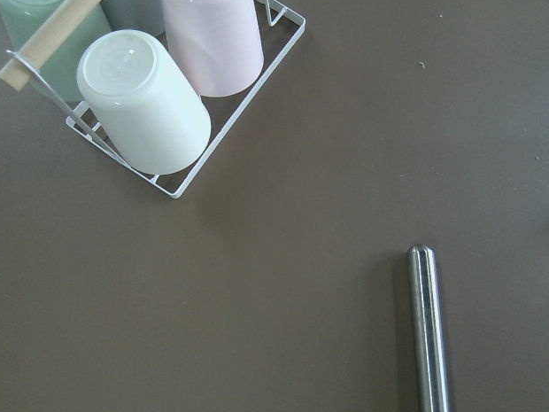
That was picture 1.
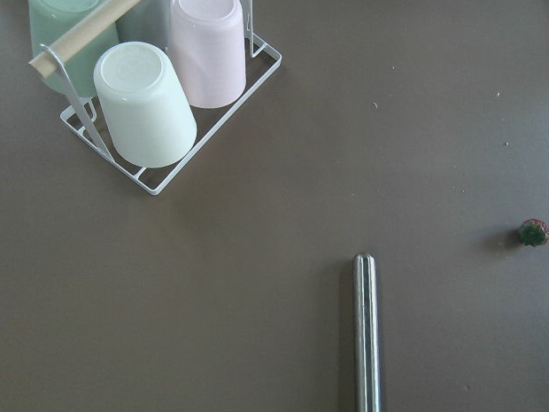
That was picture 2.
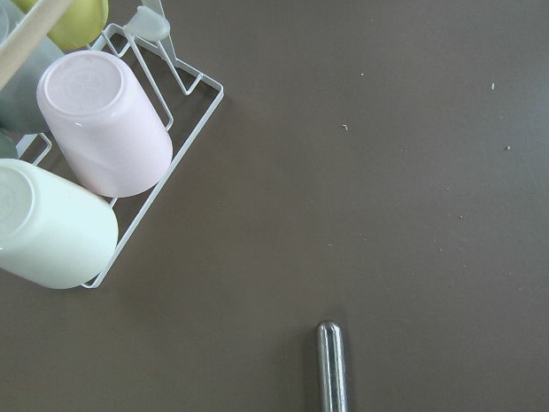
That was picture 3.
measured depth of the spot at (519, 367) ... 39.3 centimetres
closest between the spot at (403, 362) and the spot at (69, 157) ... the spot at (69, 157)
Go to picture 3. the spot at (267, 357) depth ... 37.2 centimetres
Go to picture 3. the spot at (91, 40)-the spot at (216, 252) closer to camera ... the spot at (91, 40)
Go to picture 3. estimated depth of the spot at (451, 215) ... 41.7 centimetres
